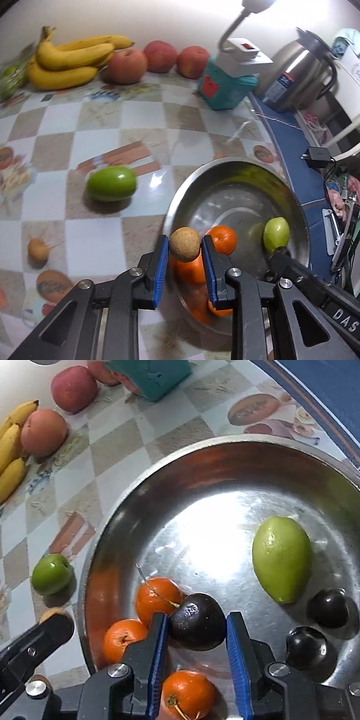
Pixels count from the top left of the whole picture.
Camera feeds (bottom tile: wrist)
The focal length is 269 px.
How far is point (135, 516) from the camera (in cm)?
21.9
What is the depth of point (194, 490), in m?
0.217
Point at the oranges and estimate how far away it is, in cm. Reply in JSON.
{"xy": [158, 600], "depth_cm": 17.7}
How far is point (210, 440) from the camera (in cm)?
19.3
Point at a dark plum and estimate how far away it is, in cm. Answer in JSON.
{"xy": [197, 620], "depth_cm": 11.6}
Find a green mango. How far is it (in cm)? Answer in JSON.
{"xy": [280, 563], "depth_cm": 14.9}
